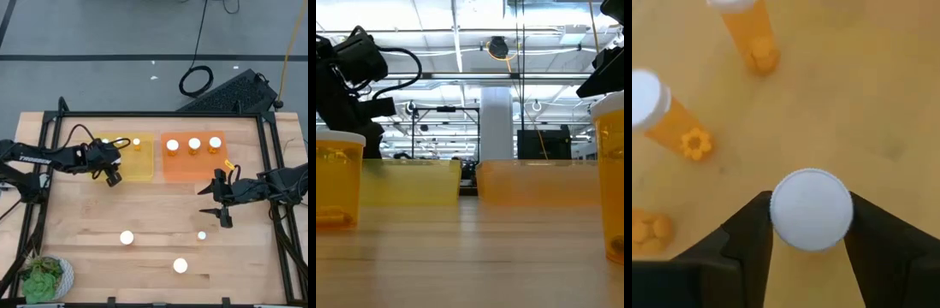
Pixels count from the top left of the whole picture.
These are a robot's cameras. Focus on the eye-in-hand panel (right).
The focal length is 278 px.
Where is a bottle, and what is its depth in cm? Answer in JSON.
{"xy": [812, 209], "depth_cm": 8.8}
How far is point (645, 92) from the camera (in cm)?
11.0
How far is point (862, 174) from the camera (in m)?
0.149
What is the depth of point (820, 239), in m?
0.084
